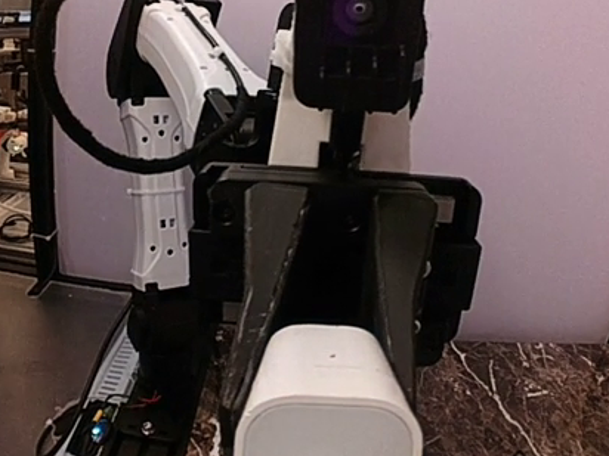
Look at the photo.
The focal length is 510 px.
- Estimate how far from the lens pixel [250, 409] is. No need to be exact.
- 0.07 m
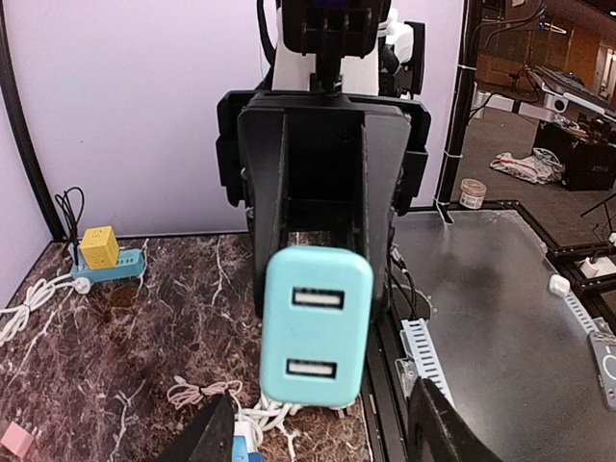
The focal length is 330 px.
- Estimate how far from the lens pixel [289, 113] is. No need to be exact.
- 0.13 m
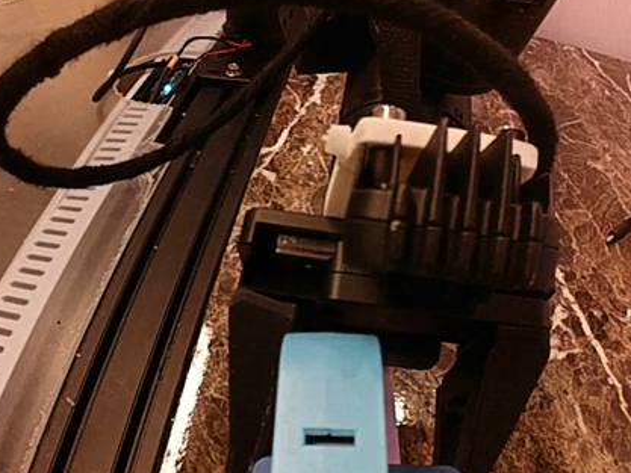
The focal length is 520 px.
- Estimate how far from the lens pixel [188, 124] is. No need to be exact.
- 0.39 m
